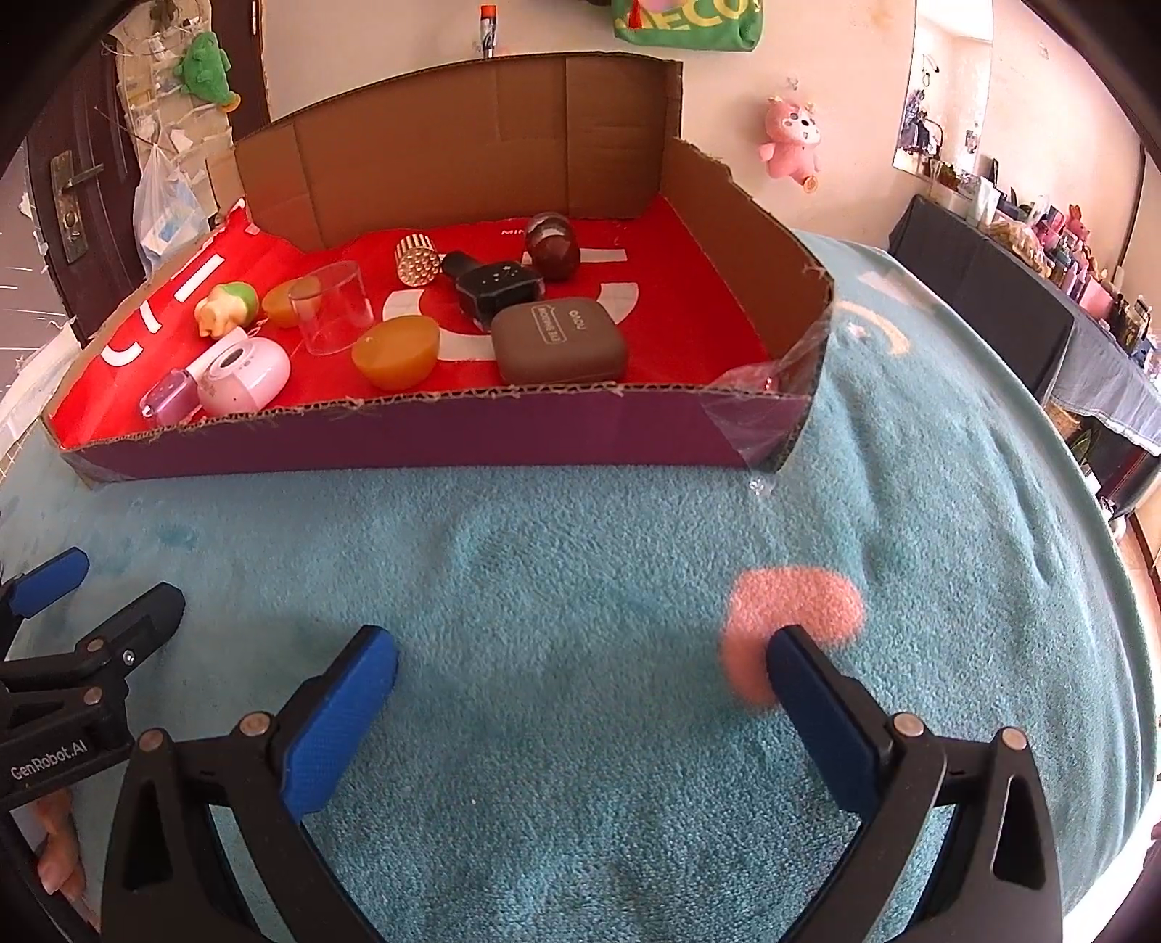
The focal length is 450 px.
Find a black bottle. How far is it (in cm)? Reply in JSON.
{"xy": [493, 286], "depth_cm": 17.8}
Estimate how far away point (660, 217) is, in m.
0.25
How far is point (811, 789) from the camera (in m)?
0.08
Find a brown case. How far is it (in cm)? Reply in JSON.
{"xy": [554, 339], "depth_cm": 15.3}
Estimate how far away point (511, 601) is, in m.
0.12
